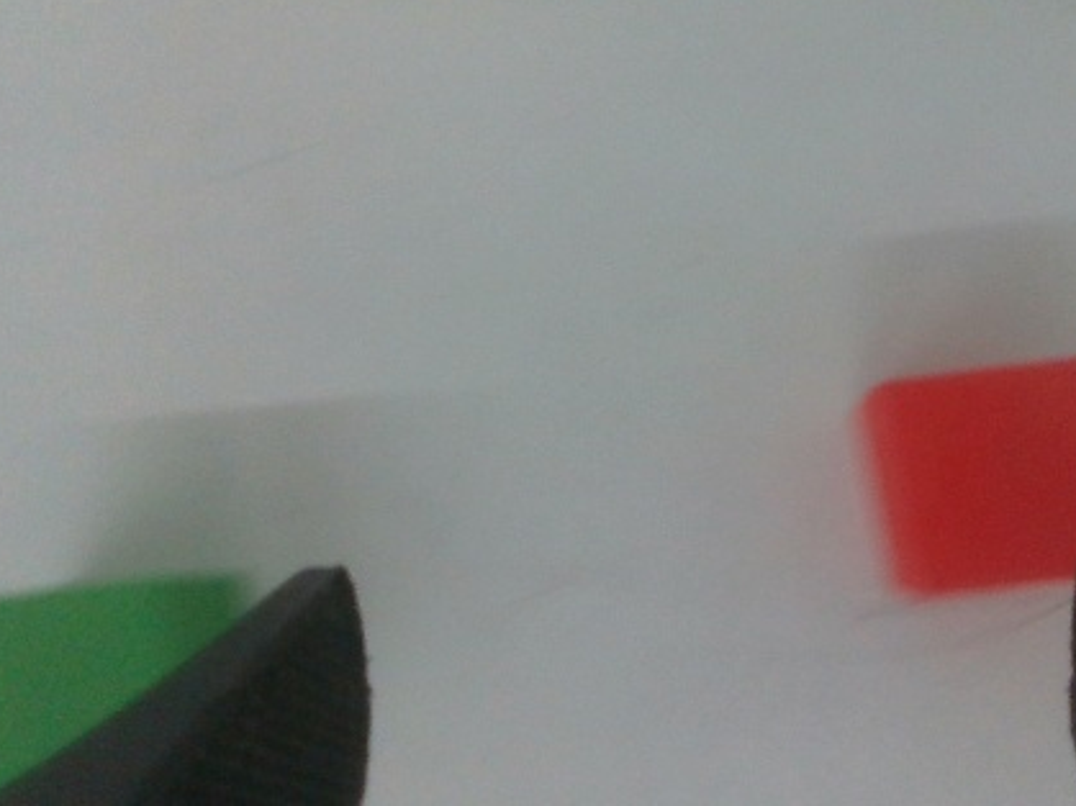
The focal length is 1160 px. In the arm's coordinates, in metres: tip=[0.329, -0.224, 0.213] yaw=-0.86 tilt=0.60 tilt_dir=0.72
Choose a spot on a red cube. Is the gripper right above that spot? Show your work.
Red cube: pixel (995, 473)
Where the gripper would land: (734, 612)
Error right in the image ≈ 0.057 m
Error up in the image ≈ 0.028 m
Image right, in the arm's axes = (cos(yaw), sin(yaw)) = (cos(-0.86), sin(-0.86)) = (0.652, -0.758)
Image up, in the arm's axes = (-sin(yaw), cos(yaw)) = (0.758, 0.652)
Move = error right · image right + error up · image up = 0.057 · (0.652, -0.758) + 0.028 · (0.758, 0.652) = (0.058, -0.025) m
Target = tip + move = (0.329, -0.224) + (0.058, -0.025) = (0.387, -0.249) m
Distance to move = √(0.058² + (-0.025)²) = 0.063 m
Lined up (within 0.02 m)? 0.063 ≥ 0.02, so no
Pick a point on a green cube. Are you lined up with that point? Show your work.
Green cube: pixel (86, 663)
Where the gripper would land: (734, 612)
Error right in the image ≈ -0.141 m
Error up in the image ≈ -0.004 m
Image right, in the arm's axes = (cos(yaw), sin(yaw)) = (cos(-0.86), sin(-0.86)) = (0.652, -0.758)
Image up, in the arm's axes = (-sin(yaw), cos(yaw)) = (0.758, 0.652)
Move = error right · image right + error up · image up = -0.141 · (0.652, -0.758) + (-0.004) · (0.758, 0.652) = (-0.095, 0.104) m
Target = tip + move = (0.329, -0.224) + (-0.095, 0.104) = (0.234, -0.120) m
Distance to move = √((-0.095)² + 0.104²) = 0.141 m
Lined up (within 0.02 m)? 0.141 ≥ 0.02, so no
